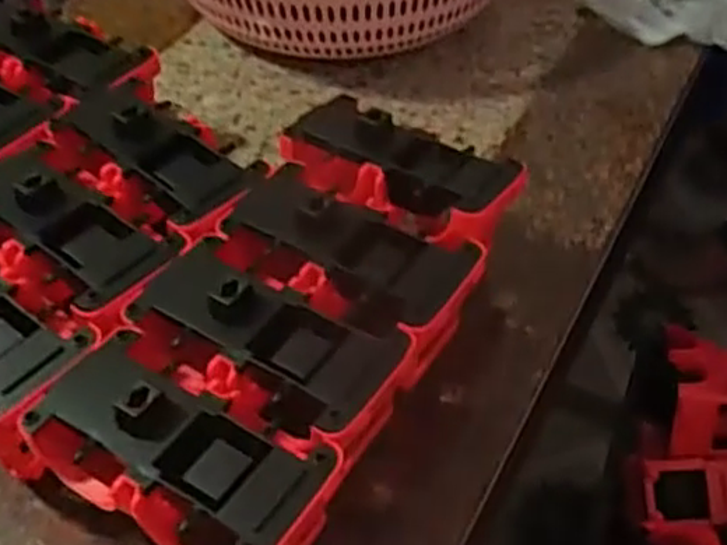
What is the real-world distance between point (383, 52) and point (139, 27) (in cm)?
25.0

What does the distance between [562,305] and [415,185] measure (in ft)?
0.468

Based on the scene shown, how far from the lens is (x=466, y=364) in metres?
0.586

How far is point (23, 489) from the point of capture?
21.14 inches

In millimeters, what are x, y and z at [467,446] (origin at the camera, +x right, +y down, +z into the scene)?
(64, 107, 546)

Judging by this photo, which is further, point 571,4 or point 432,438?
point 571,4

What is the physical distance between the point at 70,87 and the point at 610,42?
1.601ft

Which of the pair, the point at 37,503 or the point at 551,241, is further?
the point at 551,241

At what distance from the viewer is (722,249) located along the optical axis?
165.0cm

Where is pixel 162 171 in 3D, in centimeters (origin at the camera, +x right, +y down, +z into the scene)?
(-13.3, -6.7, 59.8)

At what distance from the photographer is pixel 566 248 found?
653 millimetres

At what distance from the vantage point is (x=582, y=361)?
53.84 inches

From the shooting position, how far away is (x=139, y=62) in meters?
0.690

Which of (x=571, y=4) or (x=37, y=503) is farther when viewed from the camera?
(x=571, y=4)

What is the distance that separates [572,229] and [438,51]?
0.265m

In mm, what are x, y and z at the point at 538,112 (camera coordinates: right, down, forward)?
(153, -139, 767)

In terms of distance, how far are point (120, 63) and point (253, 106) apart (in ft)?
0.440

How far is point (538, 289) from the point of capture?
0.626m

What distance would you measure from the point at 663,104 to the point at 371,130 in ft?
1.030

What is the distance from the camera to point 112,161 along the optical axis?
0.605 meters

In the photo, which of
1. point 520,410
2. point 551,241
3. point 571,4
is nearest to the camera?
point 520,410

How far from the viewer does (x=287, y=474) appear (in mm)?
432

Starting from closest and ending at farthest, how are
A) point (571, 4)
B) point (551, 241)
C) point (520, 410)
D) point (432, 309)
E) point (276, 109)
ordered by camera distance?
point (432, 309) → point (520, 410) → point (551, 241) → point (276, 109) → point (571, 4)
